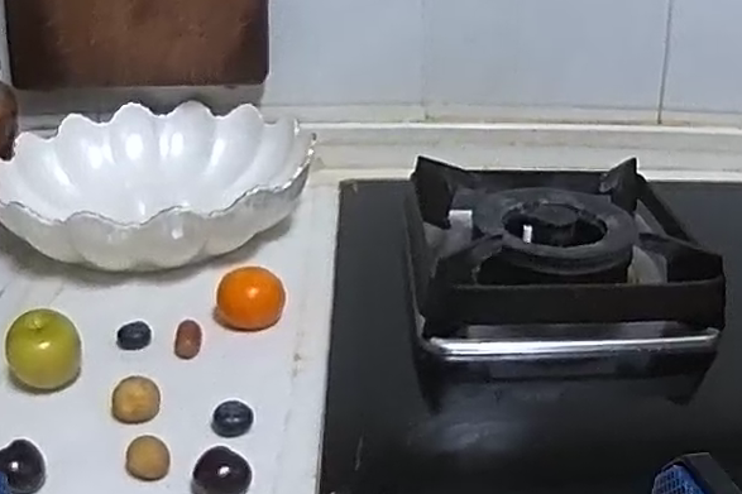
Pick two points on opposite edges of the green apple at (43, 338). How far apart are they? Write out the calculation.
True size ≈ 5.0 cm
Edges: (43, 308), (43, 391)
Apparent size = 391 - 308 = 83 px
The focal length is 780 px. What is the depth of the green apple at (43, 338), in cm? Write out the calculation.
Distance from the camera = focal length · true size / apparent size = 780 · 5.0 / 83 = 47.0 cm
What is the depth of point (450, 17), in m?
0.742
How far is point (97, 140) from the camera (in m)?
0.741
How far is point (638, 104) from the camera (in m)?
0.769
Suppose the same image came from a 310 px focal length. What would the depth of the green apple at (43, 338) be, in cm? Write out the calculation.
Distance from the camera = focal length · true size / apparent size = 310 · 5.0 / 83 = 18.7 cm
